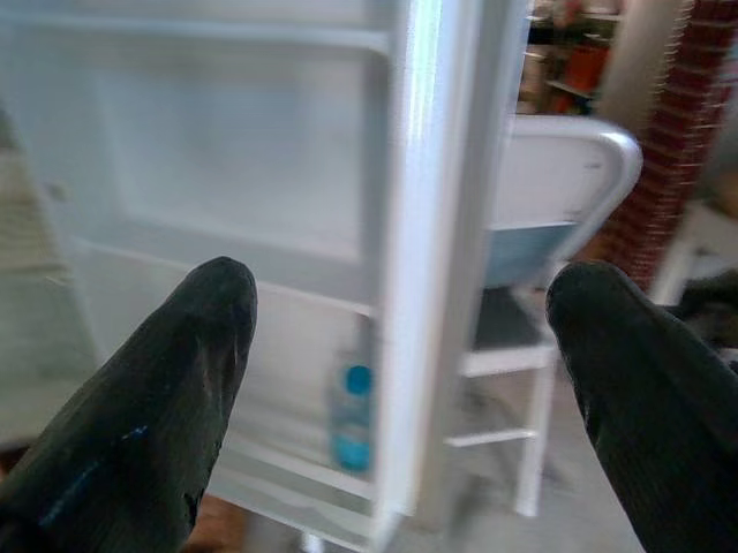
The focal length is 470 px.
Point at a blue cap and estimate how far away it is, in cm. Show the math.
Position in the image: (358, 375)
Opposite edges: (359, 365), (359, 394)
Size in the image = 394 - 365 = 29 px
Real size: about 2.8 cm
Distance from the camera = focal length * real size / size in the image = 470 * 2.8 / 29 = 45.4 cm
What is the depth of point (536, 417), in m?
0.811
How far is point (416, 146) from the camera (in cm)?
28.9
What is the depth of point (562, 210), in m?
0.644
